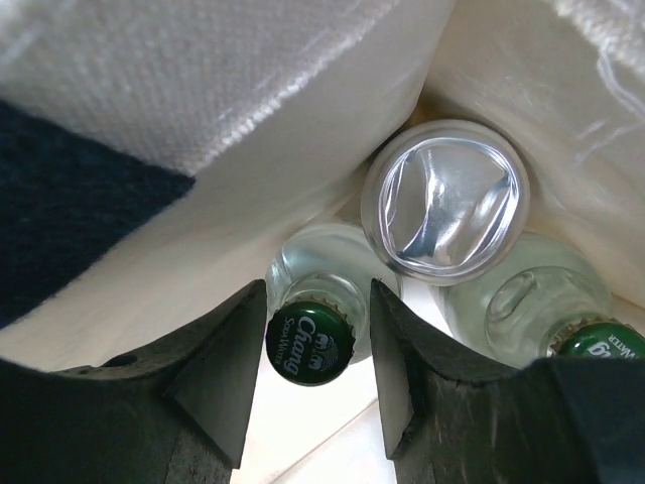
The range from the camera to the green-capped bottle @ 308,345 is 0.118 m.
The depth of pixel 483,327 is 0.156 m.
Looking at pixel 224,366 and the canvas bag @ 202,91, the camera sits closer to the canvas bag @ 202,91.
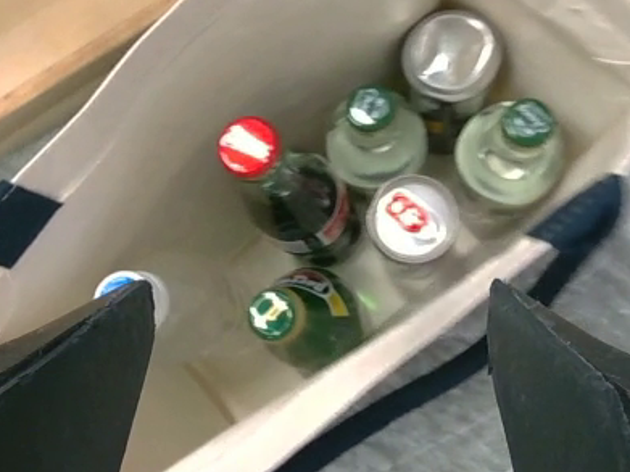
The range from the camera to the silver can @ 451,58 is 0.356 m.
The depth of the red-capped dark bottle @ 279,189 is 0.297 m.
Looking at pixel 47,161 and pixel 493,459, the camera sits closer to pixel 47,161.
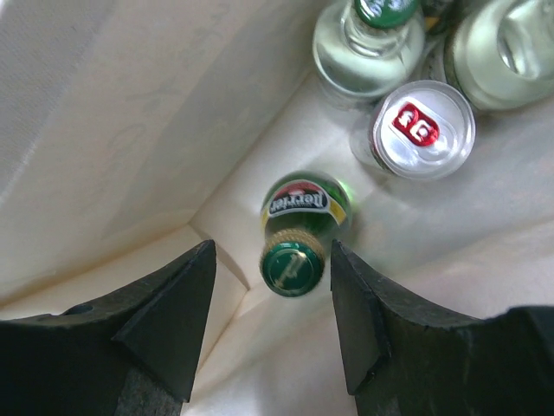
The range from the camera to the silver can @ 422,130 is 0.178 m.
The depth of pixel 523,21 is 0.164 m.
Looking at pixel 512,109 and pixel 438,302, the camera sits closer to pixel 438,302.
